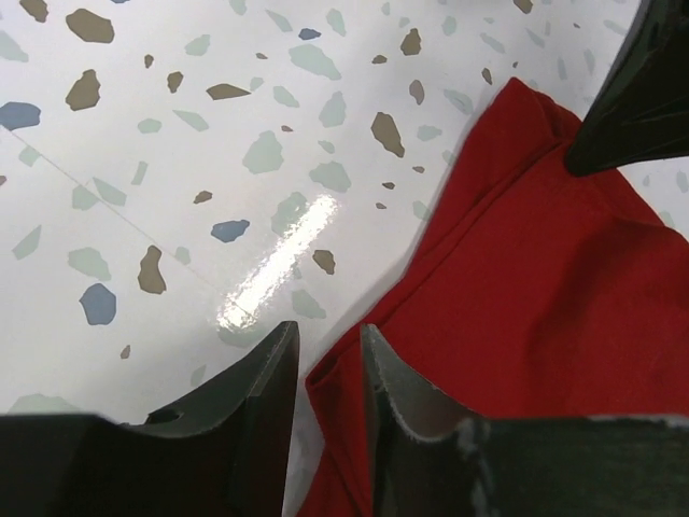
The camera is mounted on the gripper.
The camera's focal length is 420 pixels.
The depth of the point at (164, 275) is 16.6 centimeters.
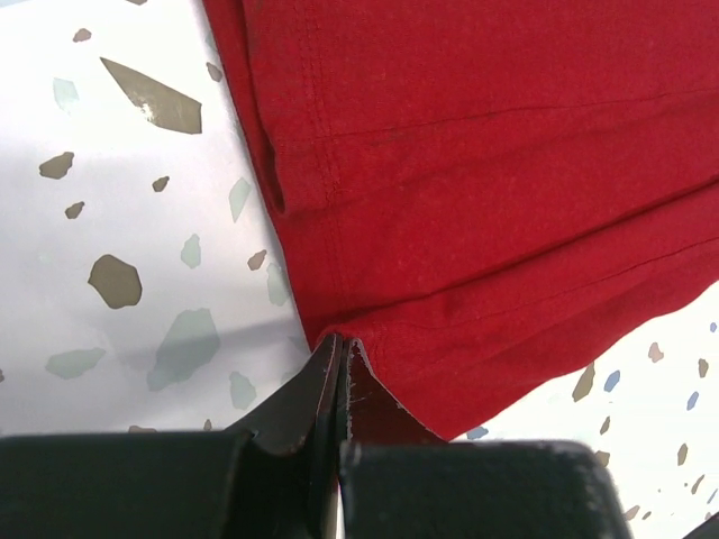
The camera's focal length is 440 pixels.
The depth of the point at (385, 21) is 15.9 centimeters.
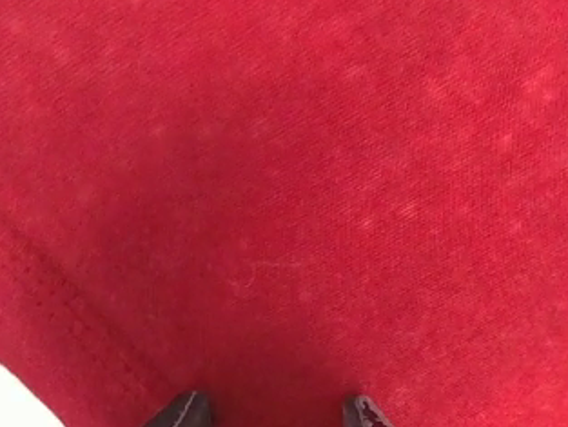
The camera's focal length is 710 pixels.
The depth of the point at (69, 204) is 13.1 centimeters.
